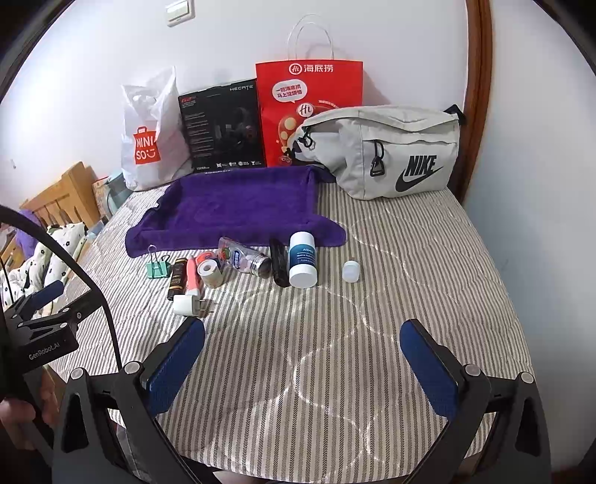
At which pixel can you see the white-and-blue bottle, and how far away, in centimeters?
(303,259), 29.5 centimeters

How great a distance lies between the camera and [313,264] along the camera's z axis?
0.297m

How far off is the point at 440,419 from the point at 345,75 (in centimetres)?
59.9

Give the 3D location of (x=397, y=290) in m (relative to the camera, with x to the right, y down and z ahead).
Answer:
(0.131, 0.052, 0.294)

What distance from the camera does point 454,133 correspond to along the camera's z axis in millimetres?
397

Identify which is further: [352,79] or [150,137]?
[150,137]

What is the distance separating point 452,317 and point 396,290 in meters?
0.090

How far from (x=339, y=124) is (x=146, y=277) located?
43.1 cm

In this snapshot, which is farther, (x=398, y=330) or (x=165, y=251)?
(x=165, y=251)

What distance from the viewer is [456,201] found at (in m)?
0.447

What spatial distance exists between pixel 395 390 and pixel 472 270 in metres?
0.244

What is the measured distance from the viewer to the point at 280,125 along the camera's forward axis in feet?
1.503

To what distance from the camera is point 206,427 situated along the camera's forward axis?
17.6 centimetres

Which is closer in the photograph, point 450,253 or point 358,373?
point 358,373

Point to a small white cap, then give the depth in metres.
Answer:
(351, 270), 0.298 metres

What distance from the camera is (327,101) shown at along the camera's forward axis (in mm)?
412

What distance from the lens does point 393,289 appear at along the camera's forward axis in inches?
11.64

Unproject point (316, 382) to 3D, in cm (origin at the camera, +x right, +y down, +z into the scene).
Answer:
(1.5, 13.8, 21.6)

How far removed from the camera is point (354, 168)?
391 millimetres
